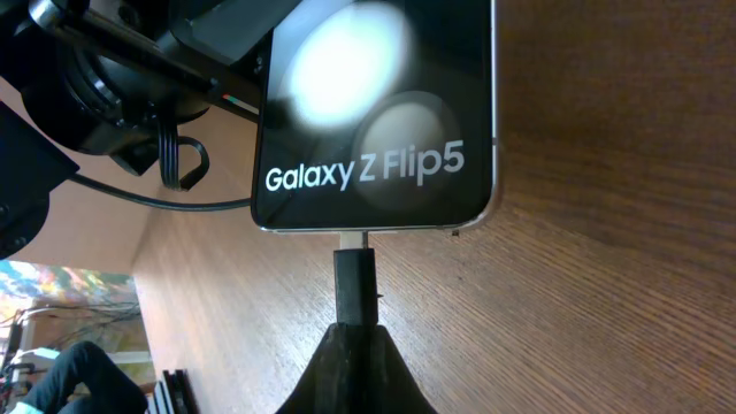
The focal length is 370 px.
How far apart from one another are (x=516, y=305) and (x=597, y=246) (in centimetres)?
4.4

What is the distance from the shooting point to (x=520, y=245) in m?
0.18

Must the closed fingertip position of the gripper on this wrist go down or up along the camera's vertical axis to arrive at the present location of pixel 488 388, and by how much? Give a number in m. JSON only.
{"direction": "down", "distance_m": 0.051}

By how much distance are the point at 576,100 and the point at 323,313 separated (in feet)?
0.68

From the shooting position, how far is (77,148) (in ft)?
0.62

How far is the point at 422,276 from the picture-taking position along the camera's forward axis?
0.715 feet

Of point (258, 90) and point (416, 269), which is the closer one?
point (258, 90)

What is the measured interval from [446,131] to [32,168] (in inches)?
6.76

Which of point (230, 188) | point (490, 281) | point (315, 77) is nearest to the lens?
point (315, 77)

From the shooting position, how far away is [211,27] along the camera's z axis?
112 mm

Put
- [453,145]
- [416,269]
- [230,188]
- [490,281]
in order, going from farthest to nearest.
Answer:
[230,188] → [416,269] → [490,281] → [453,145]

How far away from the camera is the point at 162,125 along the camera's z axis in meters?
0.16

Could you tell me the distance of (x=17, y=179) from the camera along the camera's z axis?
0.15m

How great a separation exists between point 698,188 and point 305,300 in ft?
0.80

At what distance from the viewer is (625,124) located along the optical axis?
161 millimetres

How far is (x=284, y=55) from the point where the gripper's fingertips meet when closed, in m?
0.09

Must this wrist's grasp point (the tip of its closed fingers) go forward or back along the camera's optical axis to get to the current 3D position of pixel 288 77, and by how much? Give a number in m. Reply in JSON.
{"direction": "forward", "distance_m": 0.019}

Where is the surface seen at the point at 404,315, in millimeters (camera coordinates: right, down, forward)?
(23, 65, 220)

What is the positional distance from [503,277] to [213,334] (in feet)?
1.05

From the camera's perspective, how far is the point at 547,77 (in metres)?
0.19

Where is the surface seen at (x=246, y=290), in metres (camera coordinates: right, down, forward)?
(-0.114, 0.082, 0.361)

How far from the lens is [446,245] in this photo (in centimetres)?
21.1

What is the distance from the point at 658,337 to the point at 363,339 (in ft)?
0.40

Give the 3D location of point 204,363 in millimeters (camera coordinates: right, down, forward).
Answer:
(-169, 166, 389)

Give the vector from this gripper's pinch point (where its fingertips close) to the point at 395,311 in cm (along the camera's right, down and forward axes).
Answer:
(1.9, 2.9, 13.1)

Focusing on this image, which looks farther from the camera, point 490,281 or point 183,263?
point 183,263
